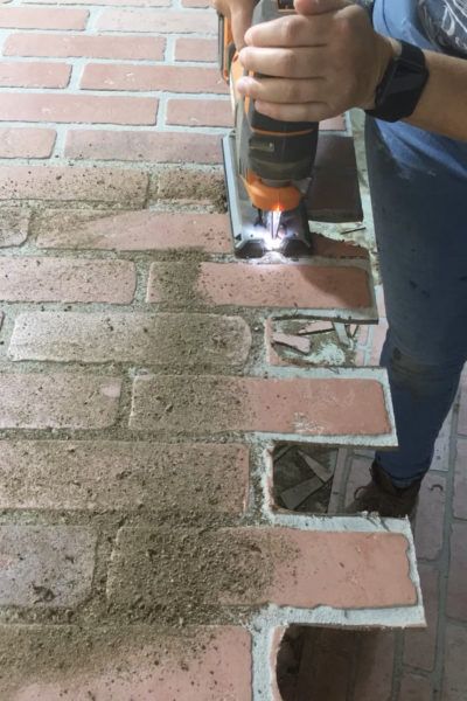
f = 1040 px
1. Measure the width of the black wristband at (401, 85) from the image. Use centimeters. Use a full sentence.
A gripper closing on the black wristband at (401, 85) needs an opening of about 3cm.
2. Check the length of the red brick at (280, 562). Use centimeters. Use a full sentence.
A ruler laid along the red brick at (280, 562) would read about 20cm.
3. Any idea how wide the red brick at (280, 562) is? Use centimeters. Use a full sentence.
A grasp on the red brick at (280, 562) requires a jaw opening of about 5cm.
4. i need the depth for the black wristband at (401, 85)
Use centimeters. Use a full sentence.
The camera sees the black wristband at (401, 85) at a depth of 71cm.
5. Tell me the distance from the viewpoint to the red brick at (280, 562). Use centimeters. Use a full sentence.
The camera sees the red brick at (280, 562) at a depth of 71cm.
